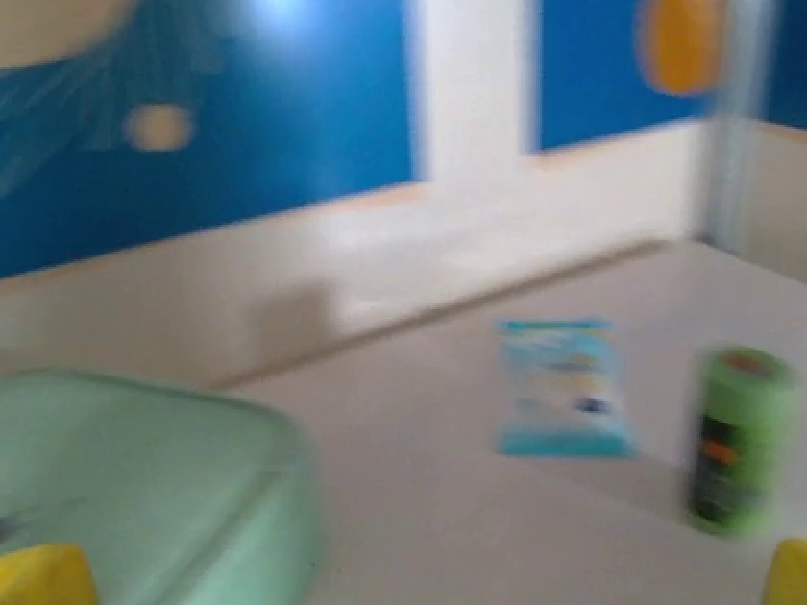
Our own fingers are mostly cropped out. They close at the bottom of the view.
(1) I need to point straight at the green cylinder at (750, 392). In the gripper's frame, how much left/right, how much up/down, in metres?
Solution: 0.178 right, then 0.150 down
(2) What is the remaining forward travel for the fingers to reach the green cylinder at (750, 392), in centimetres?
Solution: 27.9
